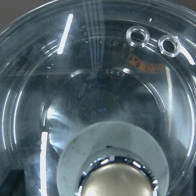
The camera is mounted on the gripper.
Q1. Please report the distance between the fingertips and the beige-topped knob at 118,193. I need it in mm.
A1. 17 millimeters

